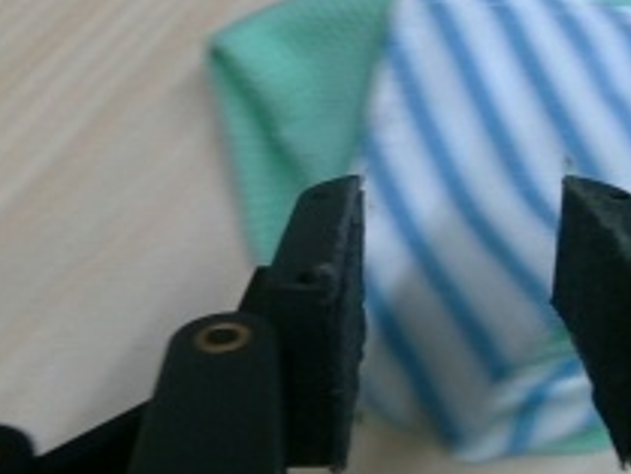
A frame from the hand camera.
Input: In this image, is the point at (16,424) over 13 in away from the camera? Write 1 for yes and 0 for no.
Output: 0
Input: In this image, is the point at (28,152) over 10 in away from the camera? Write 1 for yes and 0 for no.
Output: 0
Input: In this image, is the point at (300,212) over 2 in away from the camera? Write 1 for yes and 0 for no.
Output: 1
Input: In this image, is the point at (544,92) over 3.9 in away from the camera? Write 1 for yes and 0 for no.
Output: 1
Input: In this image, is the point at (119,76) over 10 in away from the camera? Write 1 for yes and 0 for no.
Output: 0
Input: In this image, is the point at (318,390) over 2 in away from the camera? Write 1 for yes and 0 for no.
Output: 1
